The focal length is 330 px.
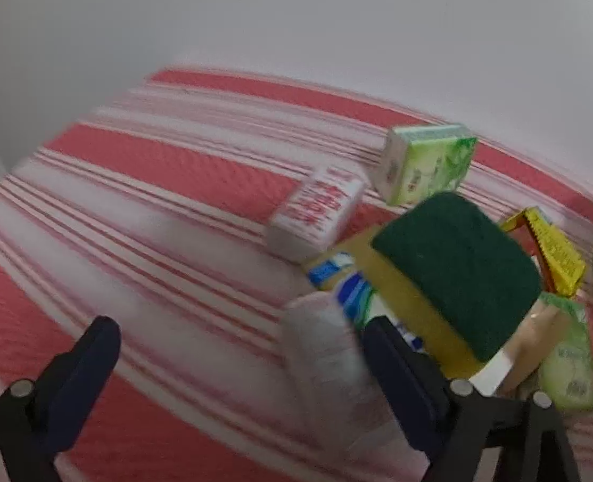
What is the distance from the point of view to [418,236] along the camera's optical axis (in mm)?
125

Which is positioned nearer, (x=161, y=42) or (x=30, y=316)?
(x=30, y=316)

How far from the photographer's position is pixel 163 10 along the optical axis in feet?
1.191

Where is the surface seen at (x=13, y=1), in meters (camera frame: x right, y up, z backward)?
(-0.593, 0.541, -0.365)

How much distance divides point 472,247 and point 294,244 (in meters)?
0.094

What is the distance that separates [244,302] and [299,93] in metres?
0.279

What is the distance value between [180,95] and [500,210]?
365 millimetres

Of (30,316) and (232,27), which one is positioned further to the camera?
(232,27)

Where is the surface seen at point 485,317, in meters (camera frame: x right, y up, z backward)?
(0.070, -0.028, -0.104)

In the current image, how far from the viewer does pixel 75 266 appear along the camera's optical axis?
0.577 ft

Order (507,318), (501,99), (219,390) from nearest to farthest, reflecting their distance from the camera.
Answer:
(507,318)
(219,390)
(501,99)

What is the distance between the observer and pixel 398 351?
0.302ft

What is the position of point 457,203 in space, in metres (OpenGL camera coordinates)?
(0.071, 0.015, -0.131)

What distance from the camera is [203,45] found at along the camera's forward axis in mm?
394

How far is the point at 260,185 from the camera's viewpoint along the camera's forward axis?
0.787 feet

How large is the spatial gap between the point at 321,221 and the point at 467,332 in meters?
0.101

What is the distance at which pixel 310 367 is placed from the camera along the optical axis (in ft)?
0.379

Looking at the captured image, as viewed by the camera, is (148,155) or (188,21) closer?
(148,155)

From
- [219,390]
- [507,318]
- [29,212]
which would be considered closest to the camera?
[507,318]

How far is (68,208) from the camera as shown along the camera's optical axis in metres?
0.210

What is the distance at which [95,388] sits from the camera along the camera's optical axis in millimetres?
76

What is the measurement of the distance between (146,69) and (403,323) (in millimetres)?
530

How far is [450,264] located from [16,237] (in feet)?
0.922
